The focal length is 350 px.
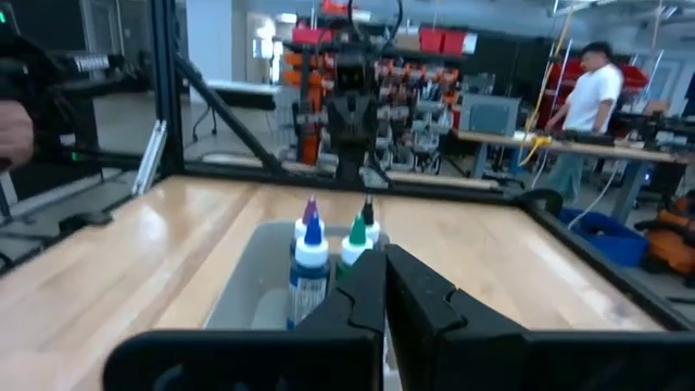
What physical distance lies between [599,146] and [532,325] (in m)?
2.423

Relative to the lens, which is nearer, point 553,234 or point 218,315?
point 218,315

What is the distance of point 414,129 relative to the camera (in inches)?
87.64

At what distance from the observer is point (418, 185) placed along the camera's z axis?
0.761 metres

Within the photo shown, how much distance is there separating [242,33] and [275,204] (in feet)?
14.639

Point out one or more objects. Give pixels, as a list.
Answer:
- person (591,92)

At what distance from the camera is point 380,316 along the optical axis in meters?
0.063

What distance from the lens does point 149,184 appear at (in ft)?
2.077

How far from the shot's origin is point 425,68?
214.1 cm

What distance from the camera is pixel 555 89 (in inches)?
144.28

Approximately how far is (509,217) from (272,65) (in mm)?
4345

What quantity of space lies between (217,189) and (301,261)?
1.379ft

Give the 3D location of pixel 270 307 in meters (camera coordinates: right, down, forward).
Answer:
(-0.081, 0.113, 0.361)

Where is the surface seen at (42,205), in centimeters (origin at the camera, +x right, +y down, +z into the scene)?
(-207.4, 5.8, 235.5)

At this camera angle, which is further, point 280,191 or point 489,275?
point 280,191

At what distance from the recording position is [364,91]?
20.91 inches

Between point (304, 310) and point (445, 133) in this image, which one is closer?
point (304, 310)

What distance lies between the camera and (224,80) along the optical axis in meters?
4.562
